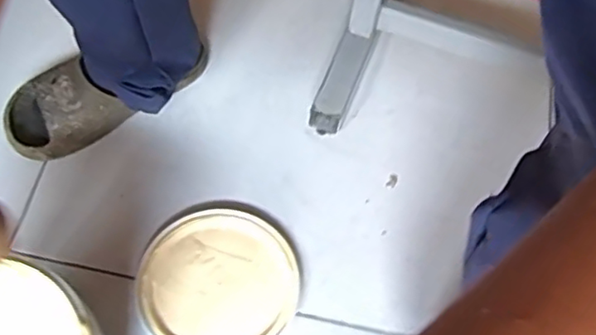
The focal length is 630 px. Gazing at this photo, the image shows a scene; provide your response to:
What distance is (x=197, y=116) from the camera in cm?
79.8

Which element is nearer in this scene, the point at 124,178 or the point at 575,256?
the point at 575,256

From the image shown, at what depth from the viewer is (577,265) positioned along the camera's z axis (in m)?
0.137

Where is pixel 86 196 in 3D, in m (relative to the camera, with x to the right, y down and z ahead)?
(-0.251, 0.034, 0.737)

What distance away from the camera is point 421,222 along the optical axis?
29.00 inches

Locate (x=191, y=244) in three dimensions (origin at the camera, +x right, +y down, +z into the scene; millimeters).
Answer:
(-121, 87, 706)

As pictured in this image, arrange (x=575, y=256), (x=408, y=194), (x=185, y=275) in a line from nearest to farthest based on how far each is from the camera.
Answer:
(x=575, y=256)
(x=185, y=275)
(x=408, y=194)

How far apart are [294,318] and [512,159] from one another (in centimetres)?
32.8

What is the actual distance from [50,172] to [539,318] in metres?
0.701

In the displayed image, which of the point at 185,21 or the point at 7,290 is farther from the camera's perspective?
the point at 185,21

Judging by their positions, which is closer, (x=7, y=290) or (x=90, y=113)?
(x=7, y=290)

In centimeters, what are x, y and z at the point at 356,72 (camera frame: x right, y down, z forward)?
(7.2, -11.7, 79.4)

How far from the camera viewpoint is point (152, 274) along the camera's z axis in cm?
68.1

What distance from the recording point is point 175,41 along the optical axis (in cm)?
73.5

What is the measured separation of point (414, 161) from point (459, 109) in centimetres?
10.1

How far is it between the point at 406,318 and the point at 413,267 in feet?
0.200

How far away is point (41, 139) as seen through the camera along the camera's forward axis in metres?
0.724

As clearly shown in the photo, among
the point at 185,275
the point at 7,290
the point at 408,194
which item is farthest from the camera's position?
the point at 408,194

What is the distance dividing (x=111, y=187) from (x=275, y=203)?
0.648 feet

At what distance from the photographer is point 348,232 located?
2.393ft

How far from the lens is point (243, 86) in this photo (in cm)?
82.4

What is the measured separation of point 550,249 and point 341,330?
0.539m

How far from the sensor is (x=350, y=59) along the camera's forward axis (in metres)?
0.801
